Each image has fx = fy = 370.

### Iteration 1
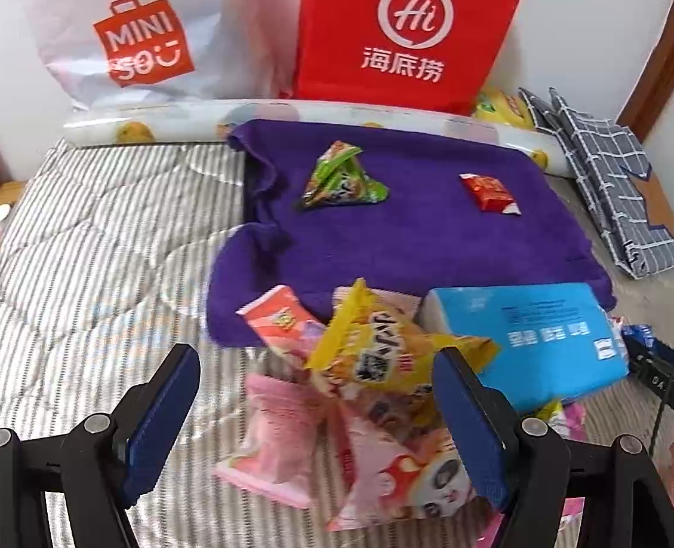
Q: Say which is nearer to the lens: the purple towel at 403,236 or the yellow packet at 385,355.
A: The yellow packet
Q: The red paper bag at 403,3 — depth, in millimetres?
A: 301 millimetres

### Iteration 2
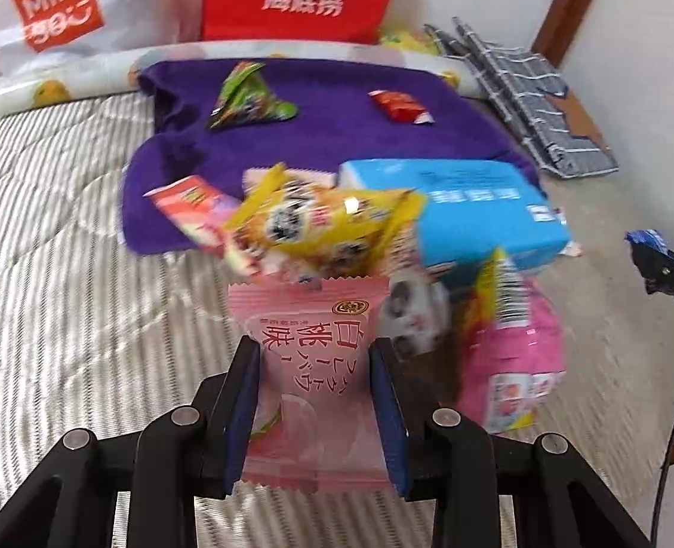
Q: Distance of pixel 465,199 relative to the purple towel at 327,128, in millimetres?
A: 167 millimetres

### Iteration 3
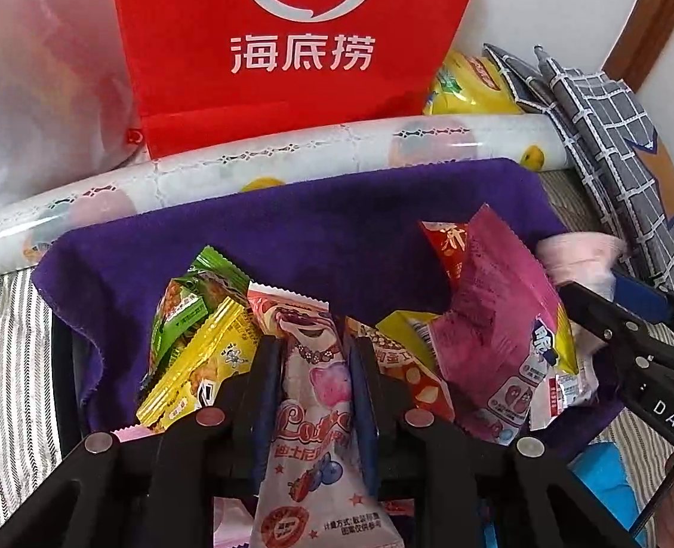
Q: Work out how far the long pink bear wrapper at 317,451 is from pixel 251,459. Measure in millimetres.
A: 31 millimetres
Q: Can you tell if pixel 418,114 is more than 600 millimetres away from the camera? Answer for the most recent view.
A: Nope
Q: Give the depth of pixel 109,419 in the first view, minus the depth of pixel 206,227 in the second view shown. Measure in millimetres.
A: -103 millimetres
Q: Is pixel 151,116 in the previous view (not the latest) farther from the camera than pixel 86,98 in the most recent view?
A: Yep
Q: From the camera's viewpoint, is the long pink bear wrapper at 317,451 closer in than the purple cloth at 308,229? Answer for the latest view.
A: Yep
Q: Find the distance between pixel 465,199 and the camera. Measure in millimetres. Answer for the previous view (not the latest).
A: 208 millimetres
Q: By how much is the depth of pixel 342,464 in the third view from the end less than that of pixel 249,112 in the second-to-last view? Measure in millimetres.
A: 102 millimetres
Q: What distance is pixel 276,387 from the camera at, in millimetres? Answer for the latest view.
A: 98 millimetres
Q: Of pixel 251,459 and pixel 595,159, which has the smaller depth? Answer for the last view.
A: Pixel 251,459
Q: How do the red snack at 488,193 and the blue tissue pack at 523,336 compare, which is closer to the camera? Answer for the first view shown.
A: The blue tissue pack
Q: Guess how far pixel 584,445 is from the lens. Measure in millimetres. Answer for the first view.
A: 68 millimetres
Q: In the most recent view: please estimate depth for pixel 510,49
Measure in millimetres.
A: 369 millimetres
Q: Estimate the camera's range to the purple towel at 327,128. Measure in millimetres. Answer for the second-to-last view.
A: 320 millimetres
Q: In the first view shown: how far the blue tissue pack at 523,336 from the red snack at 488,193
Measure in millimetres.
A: 190 millimetres
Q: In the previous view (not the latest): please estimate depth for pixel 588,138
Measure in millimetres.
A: 479 millimetres
